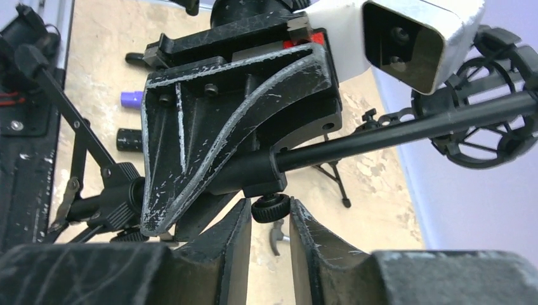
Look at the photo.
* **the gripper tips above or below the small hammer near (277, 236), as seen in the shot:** Above.
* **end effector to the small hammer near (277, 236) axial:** 15.2 cm.
